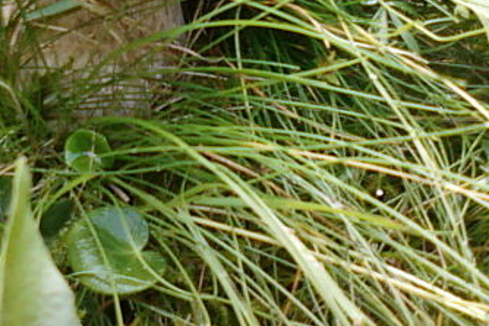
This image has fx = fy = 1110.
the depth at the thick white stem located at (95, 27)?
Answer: 35.0 cm
